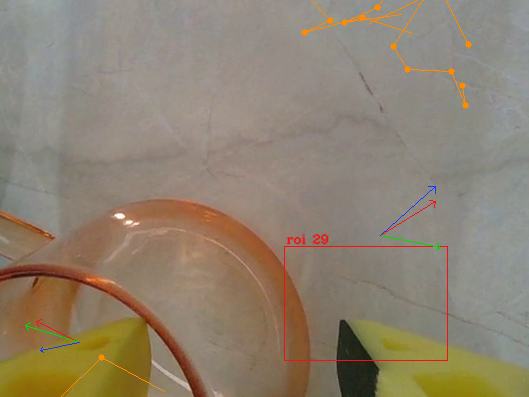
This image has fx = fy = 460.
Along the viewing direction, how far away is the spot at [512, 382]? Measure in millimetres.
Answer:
About 68 millimetres
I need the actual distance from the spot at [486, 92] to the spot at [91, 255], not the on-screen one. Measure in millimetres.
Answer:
About 162 millimetres
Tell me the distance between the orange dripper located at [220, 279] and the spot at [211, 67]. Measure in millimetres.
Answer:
About 83 millimetres
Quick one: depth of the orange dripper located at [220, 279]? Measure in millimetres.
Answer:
About 177 millimetres
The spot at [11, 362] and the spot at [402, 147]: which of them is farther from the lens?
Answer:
The spot at [402, 147]
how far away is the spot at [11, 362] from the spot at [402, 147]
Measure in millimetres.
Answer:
About 142 millimetres
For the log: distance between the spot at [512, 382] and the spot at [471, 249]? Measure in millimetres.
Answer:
About 106 millimetres
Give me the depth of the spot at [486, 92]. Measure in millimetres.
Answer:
About 167 millimetres
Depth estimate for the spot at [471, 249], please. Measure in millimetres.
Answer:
About 167 millimetres
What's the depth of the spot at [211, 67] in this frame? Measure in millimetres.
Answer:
About 179 millimetres
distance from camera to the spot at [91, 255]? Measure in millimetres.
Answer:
About 182 millimetres
